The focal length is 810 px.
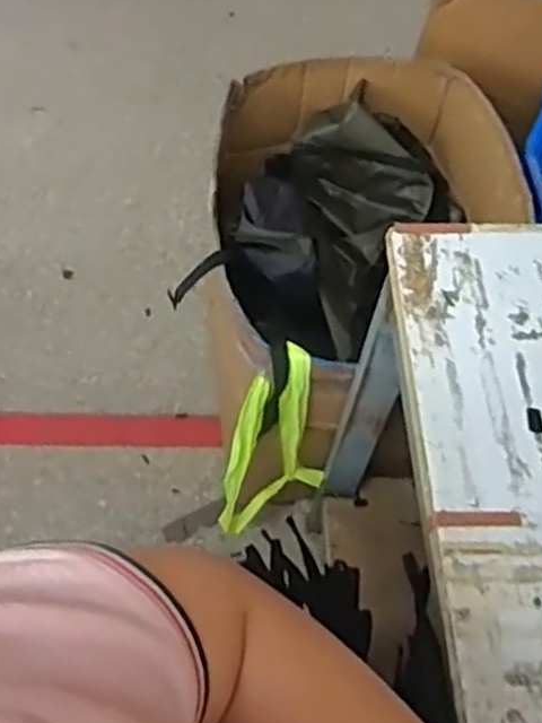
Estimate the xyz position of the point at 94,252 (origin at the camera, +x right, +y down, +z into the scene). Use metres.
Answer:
(-0.349, -0.215, 1.549)

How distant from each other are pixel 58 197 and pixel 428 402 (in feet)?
3.85

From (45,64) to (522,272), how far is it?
138.0cm

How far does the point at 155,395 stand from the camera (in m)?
1.43

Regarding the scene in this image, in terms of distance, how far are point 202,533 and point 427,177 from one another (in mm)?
653

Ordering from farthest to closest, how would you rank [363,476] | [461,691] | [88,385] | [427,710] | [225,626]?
1. [88,385]
2. [363,476]
3. [427,710]
4. [461,691]
5. [225,626]

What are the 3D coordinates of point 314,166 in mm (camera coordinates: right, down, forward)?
(67, -310, 1261)

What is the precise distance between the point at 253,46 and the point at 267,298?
0.92 metres

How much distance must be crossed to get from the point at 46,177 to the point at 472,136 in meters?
0.88

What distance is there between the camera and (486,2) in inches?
46.23

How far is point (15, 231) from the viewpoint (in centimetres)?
156.4

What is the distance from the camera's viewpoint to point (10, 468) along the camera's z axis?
1.35m

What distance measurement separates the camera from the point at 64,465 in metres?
1.35

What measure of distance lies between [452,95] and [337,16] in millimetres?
828

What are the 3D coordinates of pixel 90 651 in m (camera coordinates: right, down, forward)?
(-0.061, 0.096, 0.274)

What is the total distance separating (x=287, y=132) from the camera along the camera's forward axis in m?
1.24

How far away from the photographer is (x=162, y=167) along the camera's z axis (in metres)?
1.63

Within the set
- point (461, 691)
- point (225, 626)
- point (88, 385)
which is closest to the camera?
point (225, 626)

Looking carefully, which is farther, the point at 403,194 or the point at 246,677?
the point at 403,194

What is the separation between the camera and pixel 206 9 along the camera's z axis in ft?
6.10

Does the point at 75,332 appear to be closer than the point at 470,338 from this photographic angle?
No

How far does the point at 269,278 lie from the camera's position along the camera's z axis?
44.79 inches

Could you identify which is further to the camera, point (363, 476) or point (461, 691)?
point (363, 476)
